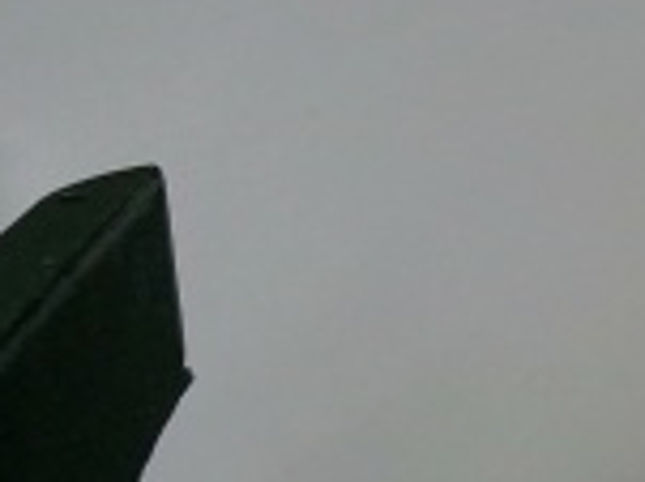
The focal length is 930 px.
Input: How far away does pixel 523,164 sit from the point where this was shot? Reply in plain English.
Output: In camera coordinates, pixel 523,164 has a depth of 0.289m.
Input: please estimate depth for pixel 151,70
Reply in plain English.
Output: The distance between the lens and pixel 151,70 is 0.360m.
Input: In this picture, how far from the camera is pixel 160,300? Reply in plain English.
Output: The camera depth at pixel 160,300 is 0.103m.
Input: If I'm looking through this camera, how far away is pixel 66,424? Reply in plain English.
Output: Pixel 66,424 sits 0.084m from the camera.
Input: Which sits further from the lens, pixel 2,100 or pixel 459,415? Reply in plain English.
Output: Given pixel 459,415 and pixel 2,100, the farther one from the lens is pixel 2,100.
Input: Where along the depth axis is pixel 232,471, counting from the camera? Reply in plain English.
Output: The estimated depth of pixel 232,471 from the camera is 0.217m.
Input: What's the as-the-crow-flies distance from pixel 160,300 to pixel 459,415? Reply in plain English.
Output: Taking depth into account, pixel 160,300 and pixel 459,415 are 0.131m apart.
